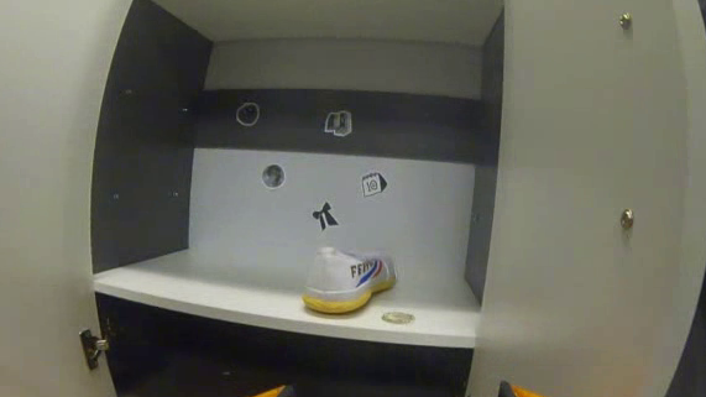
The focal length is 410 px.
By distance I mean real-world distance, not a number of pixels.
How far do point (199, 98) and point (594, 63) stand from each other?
63.2 centimetres

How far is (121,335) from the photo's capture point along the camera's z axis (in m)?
0.452

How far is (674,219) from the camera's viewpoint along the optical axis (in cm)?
10.2

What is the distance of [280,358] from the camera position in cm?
62.4

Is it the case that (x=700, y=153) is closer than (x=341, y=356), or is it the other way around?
(x=700, y=153)

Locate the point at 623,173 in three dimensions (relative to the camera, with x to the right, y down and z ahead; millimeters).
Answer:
(114, -14, 139)

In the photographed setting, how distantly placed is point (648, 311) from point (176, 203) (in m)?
0.652

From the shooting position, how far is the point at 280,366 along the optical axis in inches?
23.26

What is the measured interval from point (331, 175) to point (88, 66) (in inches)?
16.26

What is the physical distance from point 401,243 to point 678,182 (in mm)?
530

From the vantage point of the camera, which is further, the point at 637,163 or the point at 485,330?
the point at 485,330

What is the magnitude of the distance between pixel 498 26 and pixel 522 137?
272 mm

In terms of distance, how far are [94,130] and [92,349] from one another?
0.992 ft

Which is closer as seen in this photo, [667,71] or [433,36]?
[667,71]

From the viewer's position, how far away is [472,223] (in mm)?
582

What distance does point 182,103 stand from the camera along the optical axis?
597 mm

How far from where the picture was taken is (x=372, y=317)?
0.407 m

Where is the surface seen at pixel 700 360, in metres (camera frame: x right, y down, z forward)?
(0.838, 0.436, 0.599)

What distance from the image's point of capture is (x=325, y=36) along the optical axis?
0.611 metres

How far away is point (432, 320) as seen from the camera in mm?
403

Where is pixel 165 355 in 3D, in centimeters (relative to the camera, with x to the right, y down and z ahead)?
(-32.1, 28.3, 55.3)

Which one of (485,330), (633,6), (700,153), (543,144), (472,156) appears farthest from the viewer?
(472,156)

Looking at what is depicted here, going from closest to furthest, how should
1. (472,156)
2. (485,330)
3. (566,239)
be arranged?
(566,239)
(485,330)
(472,156)
